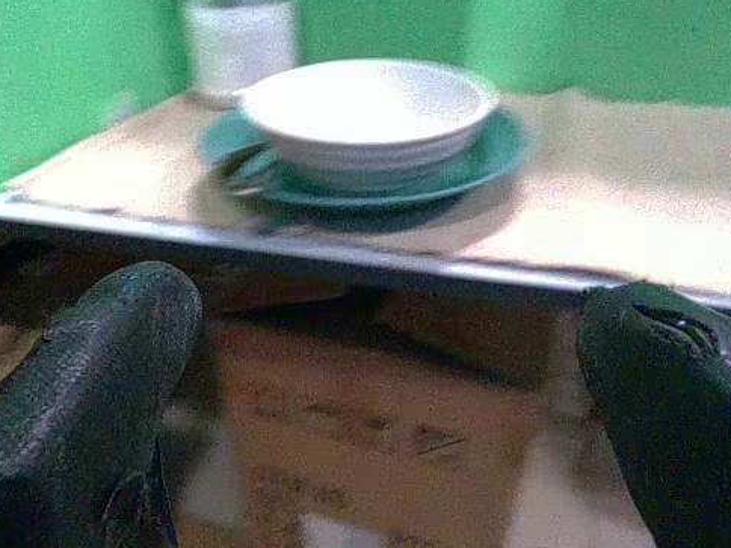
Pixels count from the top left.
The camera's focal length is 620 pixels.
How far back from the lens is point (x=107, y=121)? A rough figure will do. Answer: 52 centimetres
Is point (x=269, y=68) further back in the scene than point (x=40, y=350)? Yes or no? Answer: yes
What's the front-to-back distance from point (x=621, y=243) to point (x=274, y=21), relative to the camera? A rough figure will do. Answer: 19 centimetres
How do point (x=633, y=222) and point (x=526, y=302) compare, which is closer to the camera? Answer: point (x=526, y=302)
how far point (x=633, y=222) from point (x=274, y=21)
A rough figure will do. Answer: 36 centimetres
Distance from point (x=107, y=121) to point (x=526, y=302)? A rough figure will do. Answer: 39 centimetres
